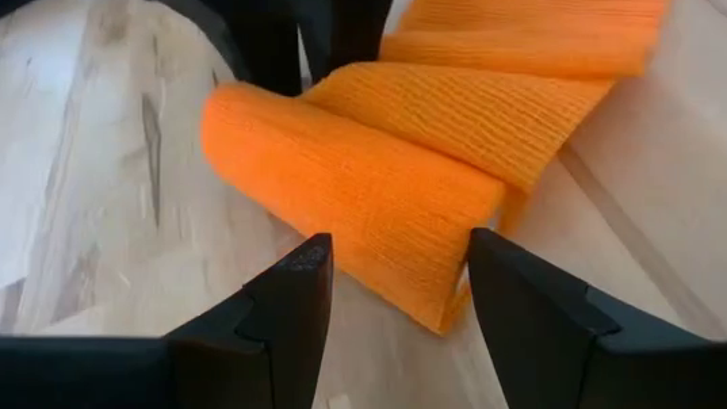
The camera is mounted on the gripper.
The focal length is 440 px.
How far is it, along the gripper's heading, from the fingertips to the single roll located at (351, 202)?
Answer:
0.7 inches
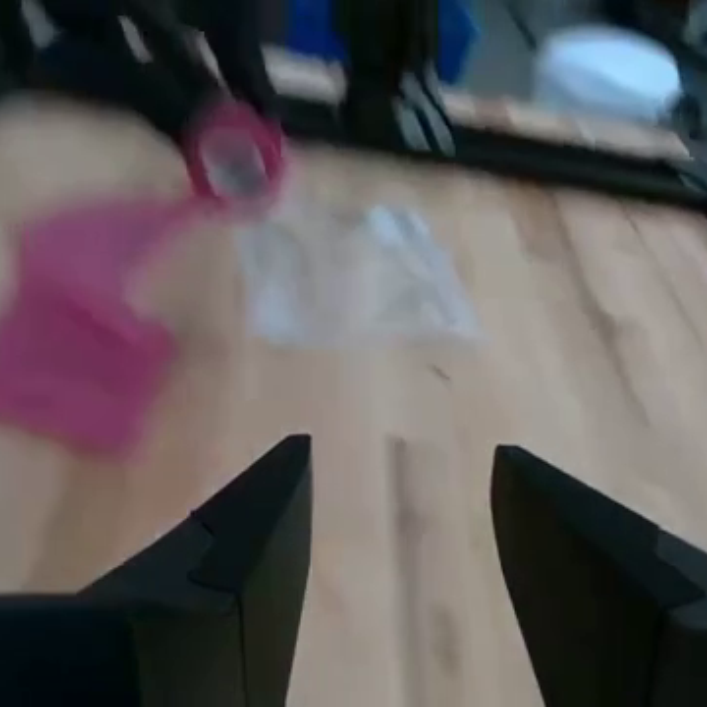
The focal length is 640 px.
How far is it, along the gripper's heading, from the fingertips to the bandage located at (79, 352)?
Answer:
9.6 inches
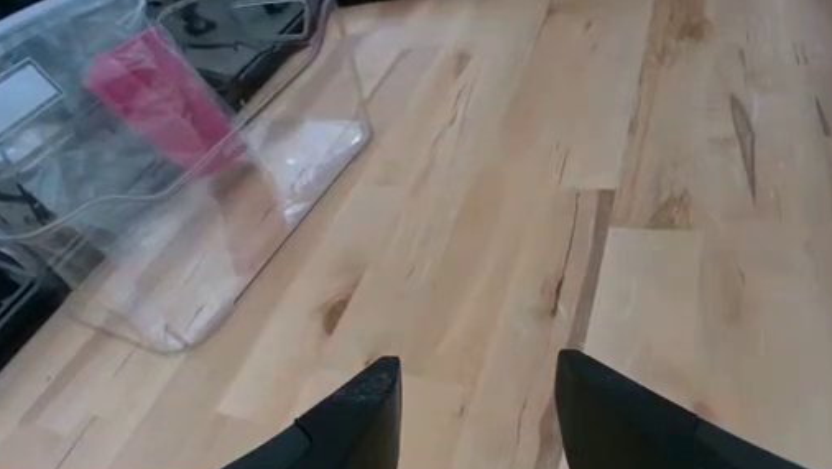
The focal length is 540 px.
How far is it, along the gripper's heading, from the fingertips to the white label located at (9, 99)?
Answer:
9.7 inches
